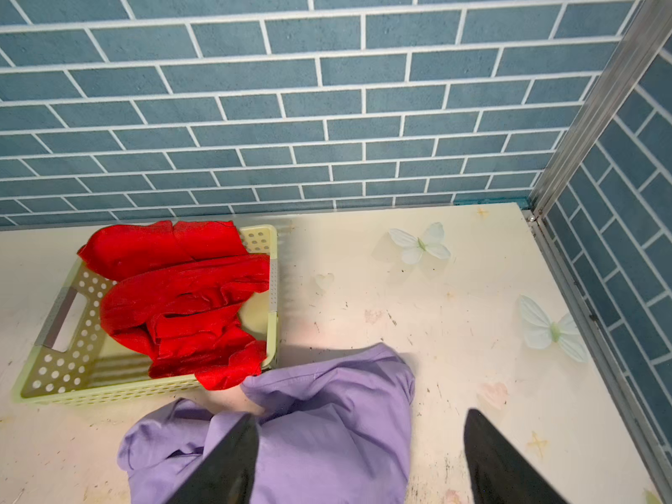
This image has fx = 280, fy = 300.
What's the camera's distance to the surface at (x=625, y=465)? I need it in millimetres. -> Roughly 308 mm.
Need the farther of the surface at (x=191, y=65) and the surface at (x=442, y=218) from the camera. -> The surface at (x=442, y=218).
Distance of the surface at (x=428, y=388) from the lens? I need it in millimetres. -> Roughly 380 mm.
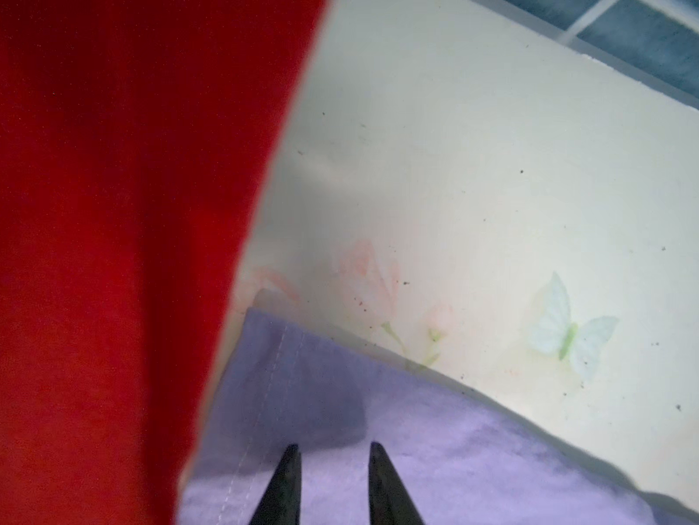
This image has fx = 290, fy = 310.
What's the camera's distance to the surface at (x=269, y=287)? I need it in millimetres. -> Roughly 104 mm.
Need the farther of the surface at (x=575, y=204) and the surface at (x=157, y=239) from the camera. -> The surface at (x=575, y=204).
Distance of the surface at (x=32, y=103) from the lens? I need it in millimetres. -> Roughly 86 mm.
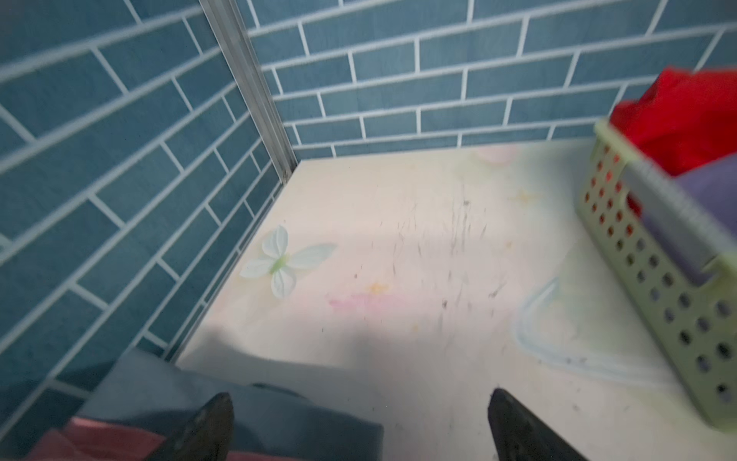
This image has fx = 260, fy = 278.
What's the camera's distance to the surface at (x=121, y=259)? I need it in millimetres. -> Roughly 256 mm.
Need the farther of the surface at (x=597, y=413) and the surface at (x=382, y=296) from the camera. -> The surface at (x=382, y=296).
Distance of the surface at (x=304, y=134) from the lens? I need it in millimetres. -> Roughly 456 mm.
